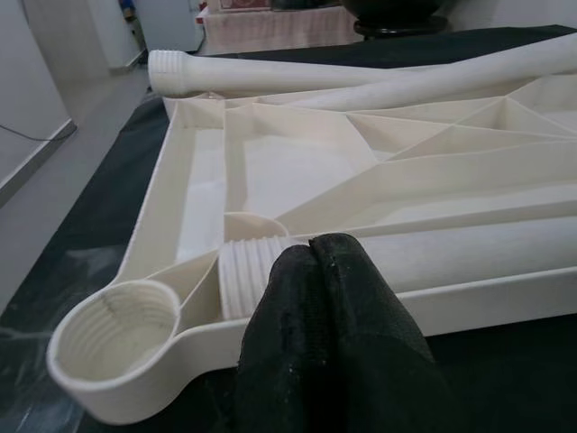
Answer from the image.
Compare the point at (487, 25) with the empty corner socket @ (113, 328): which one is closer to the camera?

empty corner socket @ (113, 328)

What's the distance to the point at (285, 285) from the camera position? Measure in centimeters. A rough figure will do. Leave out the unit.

7

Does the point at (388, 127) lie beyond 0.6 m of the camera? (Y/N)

N.

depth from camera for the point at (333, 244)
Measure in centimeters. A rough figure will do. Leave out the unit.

9

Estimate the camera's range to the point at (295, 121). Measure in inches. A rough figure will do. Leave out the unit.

14

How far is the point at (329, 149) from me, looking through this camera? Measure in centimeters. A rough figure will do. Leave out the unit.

35

